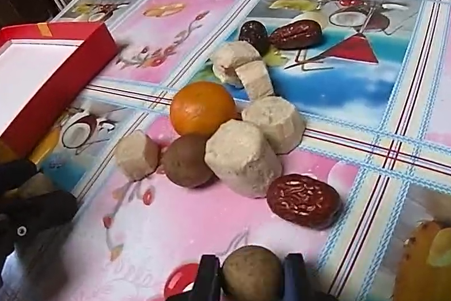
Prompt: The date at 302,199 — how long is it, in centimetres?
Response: 2.8 centimetres

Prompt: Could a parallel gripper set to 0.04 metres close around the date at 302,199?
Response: yes

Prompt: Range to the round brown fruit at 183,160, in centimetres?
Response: 15.1 centimetres

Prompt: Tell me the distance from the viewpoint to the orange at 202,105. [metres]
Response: 0.160 metres

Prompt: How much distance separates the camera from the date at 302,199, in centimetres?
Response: 13.0 centimetres

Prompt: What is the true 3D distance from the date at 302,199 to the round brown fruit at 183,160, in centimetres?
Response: 5.4 centimetres

